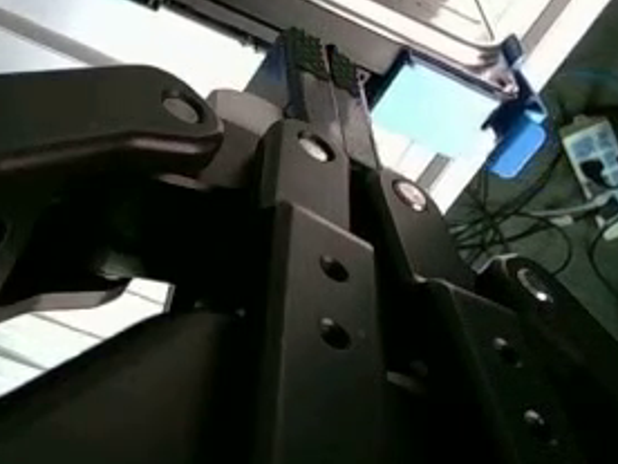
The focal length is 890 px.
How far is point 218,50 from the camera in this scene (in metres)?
0.382

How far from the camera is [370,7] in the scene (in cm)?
21.1

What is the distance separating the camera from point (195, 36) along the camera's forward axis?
377 mm

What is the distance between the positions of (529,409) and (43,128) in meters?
0.058

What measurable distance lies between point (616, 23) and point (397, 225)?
1278mm

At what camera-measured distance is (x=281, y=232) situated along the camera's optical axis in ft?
0.322

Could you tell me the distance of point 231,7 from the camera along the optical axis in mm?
204

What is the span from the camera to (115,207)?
10.8 centimetres

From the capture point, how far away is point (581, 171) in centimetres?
141.8

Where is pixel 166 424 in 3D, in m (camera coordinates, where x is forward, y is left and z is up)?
(0.077, 0.012, -0.016)

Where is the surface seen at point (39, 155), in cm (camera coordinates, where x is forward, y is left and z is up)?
(9.2, 2.9, 0.8)

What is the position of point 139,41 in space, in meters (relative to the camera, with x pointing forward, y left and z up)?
(0.377, 0.074, 0.083)

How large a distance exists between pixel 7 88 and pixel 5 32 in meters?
0.300

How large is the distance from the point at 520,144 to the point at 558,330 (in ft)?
0.354

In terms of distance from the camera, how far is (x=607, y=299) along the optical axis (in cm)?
161.0

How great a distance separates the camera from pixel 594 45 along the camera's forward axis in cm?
130.7
